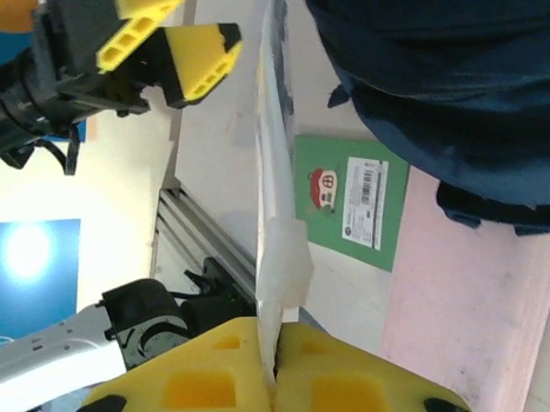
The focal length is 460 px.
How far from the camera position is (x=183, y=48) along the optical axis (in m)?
0.332

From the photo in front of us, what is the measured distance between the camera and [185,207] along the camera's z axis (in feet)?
2.301

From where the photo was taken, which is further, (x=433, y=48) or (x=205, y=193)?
(x=205, y=193)

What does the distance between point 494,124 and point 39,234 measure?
0.682 meters

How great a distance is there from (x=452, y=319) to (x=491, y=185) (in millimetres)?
102

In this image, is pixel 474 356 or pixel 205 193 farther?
pixel 205 193

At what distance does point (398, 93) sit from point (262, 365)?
0.521 ft

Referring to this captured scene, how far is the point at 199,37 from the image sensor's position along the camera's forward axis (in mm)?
328

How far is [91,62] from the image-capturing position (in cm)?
23.6

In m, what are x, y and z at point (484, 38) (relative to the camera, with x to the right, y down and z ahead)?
(0.092, -0.074, 0.199)

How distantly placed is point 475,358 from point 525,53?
0.166m

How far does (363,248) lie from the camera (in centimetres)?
34.9

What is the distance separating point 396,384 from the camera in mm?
68

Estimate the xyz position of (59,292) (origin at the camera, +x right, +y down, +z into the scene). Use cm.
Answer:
(-35.0, 14.0, 75.2)

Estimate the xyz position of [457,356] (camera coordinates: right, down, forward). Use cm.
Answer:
(10.3, 8.4, 26.6)

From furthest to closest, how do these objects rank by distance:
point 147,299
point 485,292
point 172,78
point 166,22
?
point 166,22
point 147,299
point 172,78
point 485,292

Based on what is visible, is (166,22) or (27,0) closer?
(27,0)

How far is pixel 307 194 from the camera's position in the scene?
0.401 m

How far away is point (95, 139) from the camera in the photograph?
691mm

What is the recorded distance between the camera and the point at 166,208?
0.755m

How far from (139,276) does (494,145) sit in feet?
2.399

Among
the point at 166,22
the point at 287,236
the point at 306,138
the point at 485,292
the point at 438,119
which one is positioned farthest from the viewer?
the point at 166,22

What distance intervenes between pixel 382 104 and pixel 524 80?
77 mm
